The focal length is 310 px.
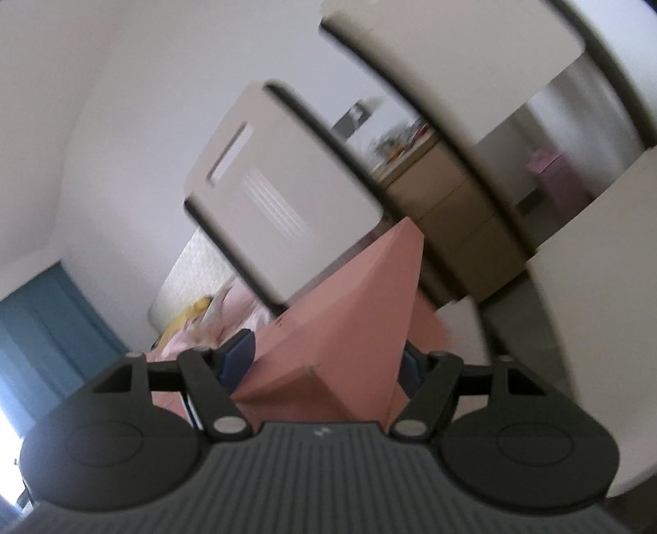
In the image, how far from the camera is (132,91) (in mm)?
1425

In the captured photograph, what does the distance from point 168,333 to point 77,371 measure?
4.424ft

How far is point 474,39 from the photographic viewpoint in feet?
0.99

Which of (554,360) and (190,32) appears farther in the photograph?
(190,32)

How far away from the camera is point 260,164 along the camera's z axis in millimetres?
512

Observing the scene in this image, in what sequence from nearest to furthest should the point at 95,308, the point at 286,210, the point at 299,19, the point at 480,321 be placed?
the point at 480,321, the point at 286,210, the point at 299,19, the point at 95,308

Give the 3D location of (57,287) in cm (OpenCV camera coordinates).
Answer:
(-278.7, 22.4, 234.9)

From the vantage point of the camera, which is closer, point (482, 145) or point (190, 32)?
point (482, 145)

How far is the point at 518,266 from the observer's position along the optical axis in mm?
891

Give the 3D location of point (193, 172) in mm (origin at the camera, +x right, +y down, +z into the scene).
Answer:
(-264, -196, 578)

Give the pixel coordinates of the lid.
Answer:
[353, 329]

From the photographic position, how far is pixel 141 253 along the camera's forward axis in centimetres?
195.5

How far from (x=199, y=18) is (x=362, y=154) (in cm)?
117.4

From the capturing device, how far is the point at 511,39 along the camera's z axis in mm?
278

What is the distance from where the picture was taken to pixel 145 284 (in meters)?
2.09

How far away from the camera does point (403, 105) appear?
1116 mm

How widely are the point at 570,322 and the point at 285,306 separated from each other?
0.51 metres

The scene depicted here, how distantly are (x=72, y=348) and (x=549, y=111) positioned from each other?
3.67 meters
